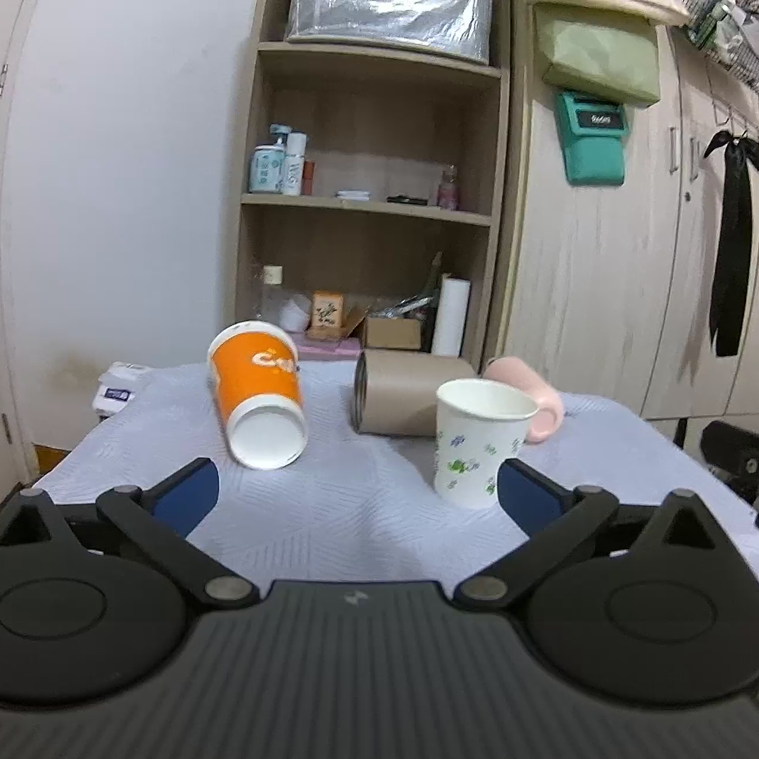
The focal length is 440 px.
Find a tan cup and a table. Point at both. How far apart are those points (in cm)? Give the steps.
Tan cup: pixel (406, 392), depth ≈ 35.8 cm
Table: pixel (348, 514), depth ≈ 27.1 cm
Gap across the image ≈ 8.7 cm
Depth gap = 35.8 − 27.1 = 8.7 cm
Distance = √(gap across the image² + depth gap²) = √(8.7² + 8.7²) = 12.3 cm
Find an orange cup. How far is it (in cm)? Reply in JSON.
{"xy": [261, 403], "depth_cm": 29.9}
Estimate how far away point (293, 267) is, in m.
1.015
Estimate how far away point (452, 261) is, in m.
0.961
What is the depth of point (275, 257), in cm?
100.3
